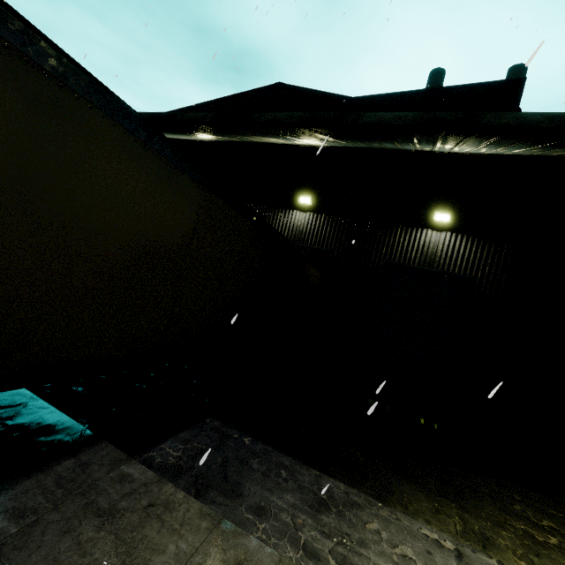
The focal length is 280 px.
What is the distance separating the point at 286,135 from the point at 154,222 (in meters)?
5.16

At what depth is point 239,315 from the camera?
5.93 m

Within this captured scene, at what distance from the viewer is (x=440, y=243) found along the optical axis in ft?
32.0

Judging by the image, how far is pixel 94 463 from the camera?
3.08 m

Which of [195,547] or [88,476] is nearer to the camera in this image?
[195,547]

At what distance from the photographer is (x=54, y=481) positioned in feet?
9.05

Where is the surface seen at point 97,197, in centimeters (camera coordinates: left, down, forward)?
(182, -84, 278)

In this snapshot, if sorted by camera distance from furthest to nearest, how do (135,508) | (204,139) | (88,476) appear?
(204,139) → (88,476) → (135,508)

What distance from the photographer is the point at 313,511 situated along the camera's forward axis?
3.86 m

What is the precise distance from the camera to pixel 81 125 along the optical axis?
252 cm

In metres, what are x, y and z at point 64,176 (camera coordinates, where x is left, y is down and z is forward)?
(1.92, -0.93, 2.48)

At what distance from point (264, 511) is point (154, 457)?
1.73m

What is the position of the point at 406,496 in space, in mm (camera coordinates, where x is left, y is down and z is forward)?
(-2070, 3573, 4715)

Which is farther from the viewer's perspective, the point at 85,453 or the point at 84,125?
the point at 85,453

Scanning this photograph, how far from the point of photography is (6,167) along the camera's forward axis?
213 cm

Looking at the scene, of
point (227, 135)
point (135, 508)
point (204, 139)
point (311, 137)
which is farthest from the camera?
point (204, 139)

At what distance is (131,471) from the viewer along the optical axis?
10.1 feet

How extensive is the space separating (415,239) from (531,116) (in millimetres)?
6268

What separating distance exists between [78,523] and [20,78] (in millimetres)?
3600

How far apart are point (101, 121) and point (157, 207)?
101 cm

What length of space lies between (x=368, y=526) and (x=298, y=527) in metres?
1.05

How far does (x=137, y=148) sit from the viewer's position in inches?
120
